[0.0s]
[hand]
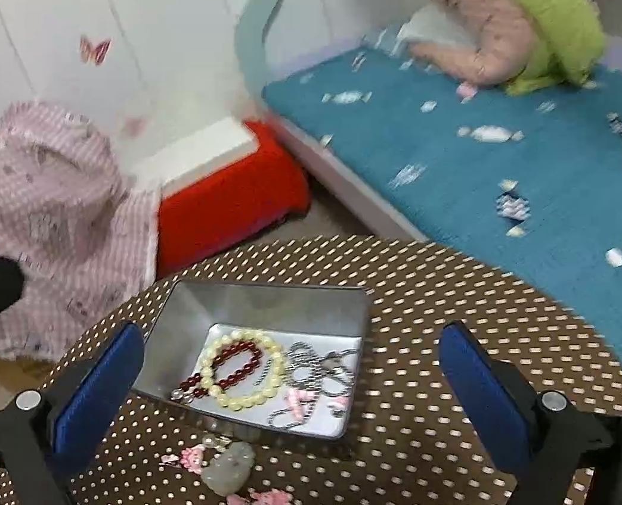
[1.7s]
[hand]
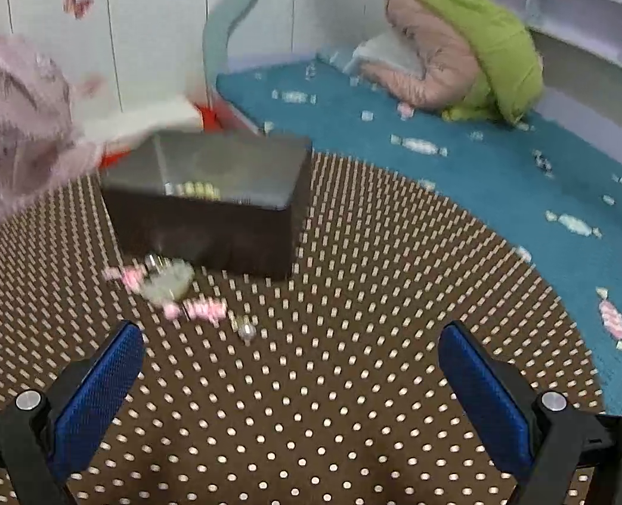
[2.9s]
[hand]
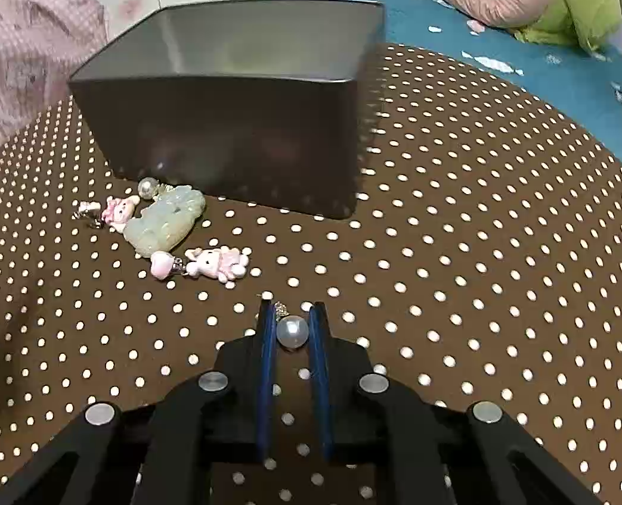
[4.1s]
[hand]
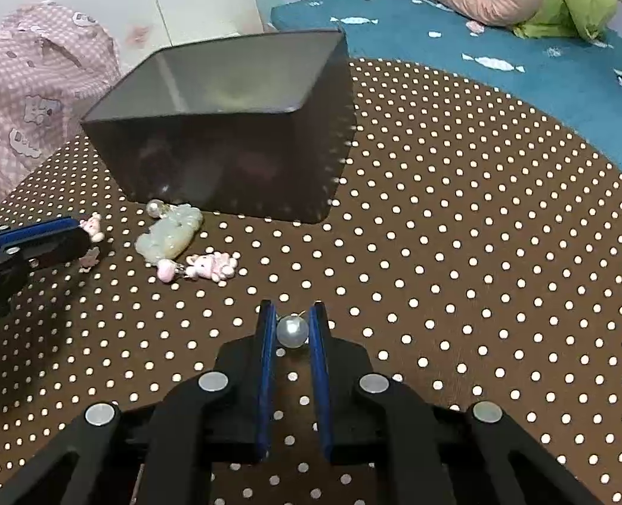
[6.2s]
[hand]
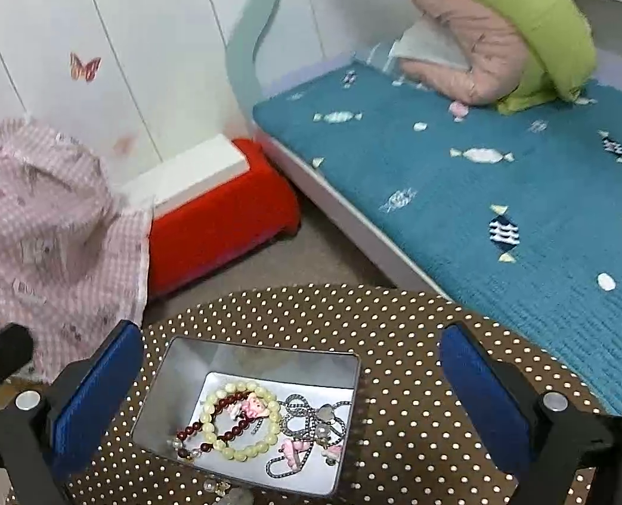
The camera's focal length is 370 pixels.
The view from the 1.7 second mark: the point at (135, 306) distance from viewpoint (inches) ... 9.3
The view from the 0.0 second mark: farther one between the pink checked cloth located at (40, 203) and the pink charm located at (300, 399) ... pink checked cloth
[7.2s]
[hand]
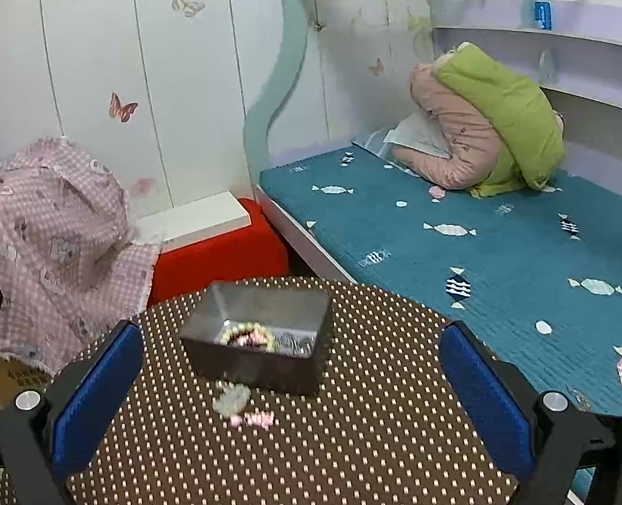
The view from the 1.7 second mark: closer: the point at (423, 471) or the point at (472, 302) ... point at (423, 471)
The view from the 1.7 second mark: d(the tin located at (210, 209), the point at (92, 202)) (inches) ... 7.3
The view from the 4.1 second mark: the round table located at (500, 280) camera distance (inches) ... 6.0
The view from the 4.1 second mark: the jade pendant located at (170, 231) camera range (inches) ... 7.6
